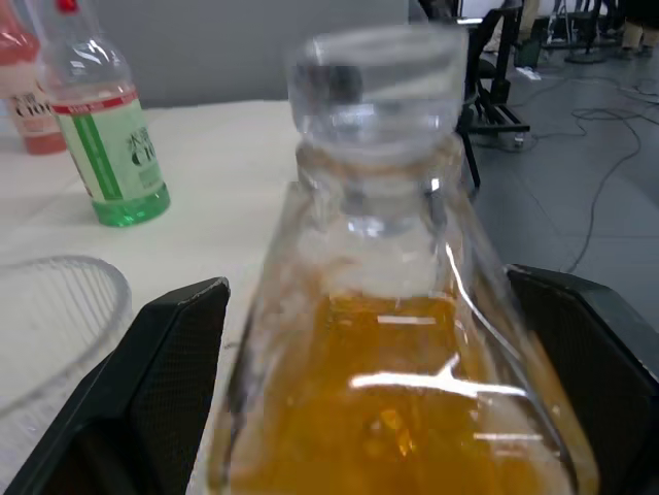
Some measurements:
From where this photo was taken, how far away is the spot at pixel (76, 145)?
I'd say 12.1 in.
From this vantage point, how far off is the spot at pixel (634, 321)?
Looks like 2.6 in.
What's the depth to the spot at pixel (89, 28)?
Roughly 11.3 in.
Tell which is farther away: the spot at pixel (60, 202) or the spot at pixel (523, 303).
The spot at pixel (60, 202) is further away.
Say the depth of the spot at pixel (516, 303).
Around 3.6 in.
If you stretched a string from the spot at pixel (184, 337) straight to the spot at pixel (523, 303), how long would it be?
About 2.7 in apart.
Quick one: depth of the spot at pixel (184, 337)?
2.8 in from the camera.
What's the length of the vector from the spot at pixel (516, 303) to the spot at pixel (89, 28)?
That's roughly 13.2 in.
